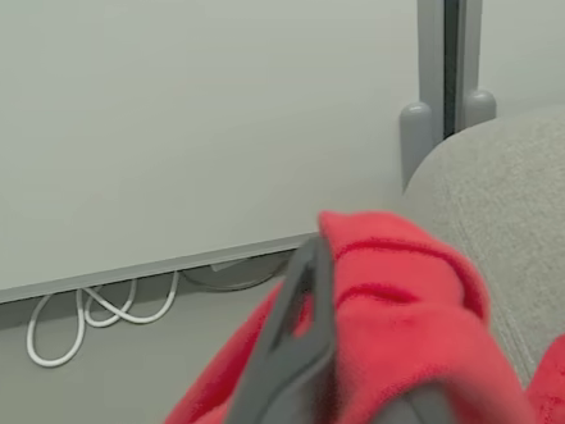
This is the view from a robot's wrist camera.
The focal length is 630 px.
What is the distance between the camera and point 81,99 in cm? 68.8
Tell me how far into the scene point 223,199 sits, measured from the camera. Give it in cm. 77.6
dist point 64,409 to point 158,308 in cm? 17.5
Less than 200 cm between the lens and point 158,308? Yep
